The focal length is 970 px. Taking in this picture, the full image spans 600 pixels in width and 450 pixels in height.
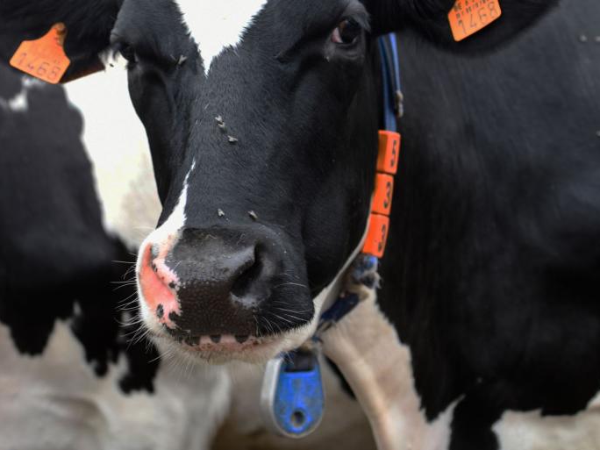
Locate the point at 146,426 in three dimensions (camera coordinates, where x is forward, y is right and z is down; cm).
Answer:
(298, -47, 62)

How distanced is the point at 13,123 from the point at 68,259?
460mm

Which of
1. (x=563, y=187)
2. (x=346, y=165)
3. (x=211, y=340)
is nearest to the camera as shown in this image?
(x=211, y=340)

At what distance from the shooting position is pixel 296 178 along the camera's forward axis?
1.95 m

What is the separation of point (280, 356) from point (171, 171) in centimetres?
46

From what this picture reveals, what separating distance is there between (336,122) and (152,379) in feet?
4.10

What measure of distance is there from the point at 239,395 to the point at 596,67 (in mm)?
1446

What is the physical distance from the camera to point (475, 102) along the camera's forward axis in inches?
109

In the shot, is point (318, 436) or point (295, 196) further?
point (318, 436)

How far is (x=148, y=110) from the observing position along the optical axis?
7.06 feet

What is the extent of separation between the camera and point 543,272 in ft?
8.80

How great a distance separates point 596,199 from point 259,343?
1.27 meters

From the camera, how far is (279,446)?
124 inches

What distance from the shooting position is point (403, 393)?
8.88 ft

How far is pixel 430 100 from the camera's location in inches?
107

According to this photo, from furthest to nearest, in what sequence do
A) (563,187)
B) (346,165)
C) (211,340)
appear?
1. (563,187)
2. (346,165)
3. (211,340)

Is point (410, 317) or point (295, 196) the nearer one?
point (295, 196)

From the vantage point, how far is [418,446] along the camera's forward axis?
2.72 metres

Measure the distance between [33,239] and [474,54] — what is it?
55.3 inches

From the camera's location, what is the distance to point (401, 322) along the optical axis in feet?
8.82

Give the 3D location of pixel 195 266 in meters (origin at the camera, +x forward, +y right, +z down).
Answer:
(1.66, -0.18, 0.07)

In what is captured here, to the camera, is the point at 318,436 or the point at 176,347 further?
the point at 318,436

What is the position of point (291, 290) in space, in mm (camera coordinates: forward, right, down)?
(1791, -15, 121)
